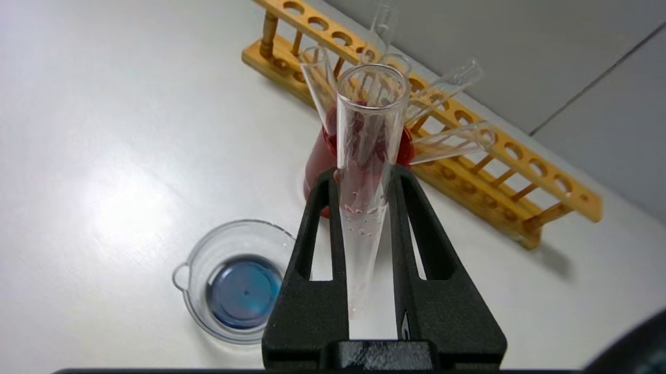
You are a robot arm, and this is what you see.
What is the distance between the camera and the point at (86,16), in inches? 14.2 inches
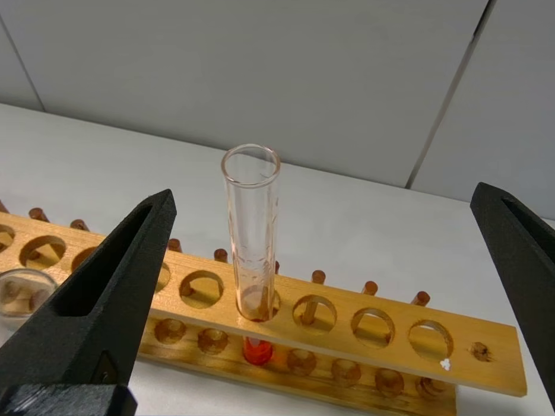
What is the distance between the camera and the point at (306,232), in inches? 13.4 inches
